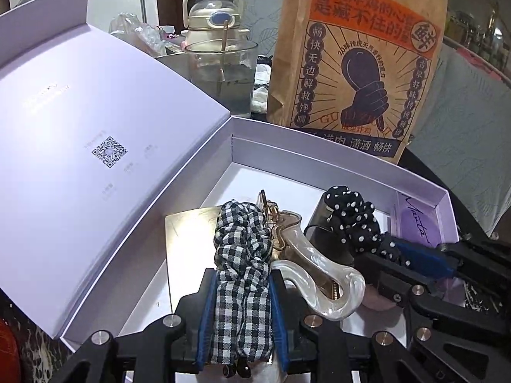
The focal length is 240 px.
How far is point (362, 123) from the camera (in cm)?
19.8
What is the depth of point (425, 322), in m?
0.07
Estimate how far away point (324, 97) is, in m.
0.18
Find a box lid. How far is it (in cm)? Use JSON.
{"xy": [47, 145], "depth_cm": 11.2}
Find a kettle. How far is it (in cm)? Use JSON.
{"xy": [210, 10], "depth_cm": 24.3}
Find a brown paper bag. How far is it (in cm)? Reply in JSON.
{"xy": [353, 60], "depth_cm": 15.3}
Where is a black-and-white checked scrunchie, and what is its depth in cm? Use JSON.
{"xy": [241, 246], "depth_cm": 11.7}
